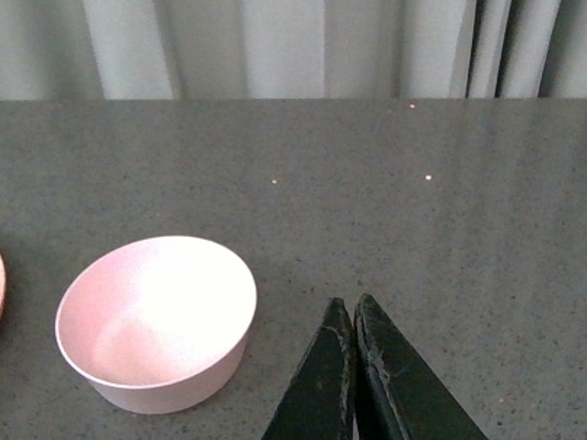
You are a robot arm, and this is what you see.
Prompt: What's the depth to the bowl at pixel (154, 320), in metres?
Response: The estimated depth of the bowl at pixel (154, 320) from the camera is 0.398 metres.

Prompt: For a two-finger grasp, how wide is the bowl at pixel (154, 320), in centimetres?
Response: The width across the bowl at pixel (154, 320) works out to 12.0 centimetres.

